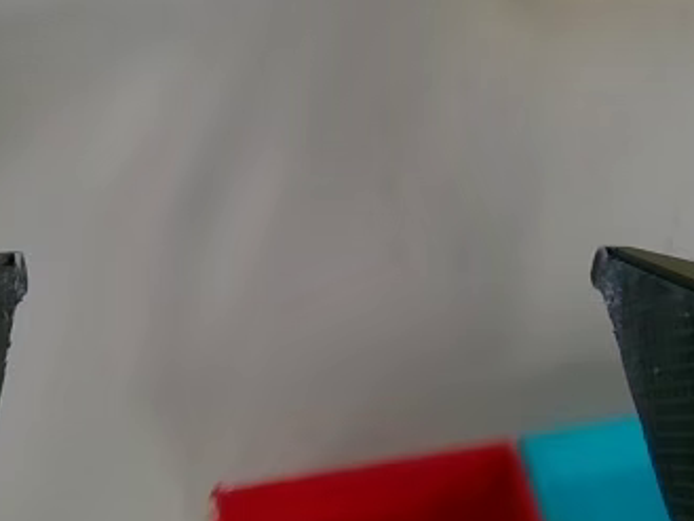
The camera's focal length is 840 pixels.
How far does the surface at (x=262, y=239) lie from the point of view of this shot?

It's roughly 262 mm from the lens.

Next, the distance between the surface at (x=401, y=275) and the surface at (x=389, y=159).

It's about 46 mm.

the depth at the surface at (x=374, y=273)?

Its depth is about 256 mm.

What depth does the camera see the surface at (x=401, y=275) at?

The surface at (x=401, y=275) sits about 256 mm away.

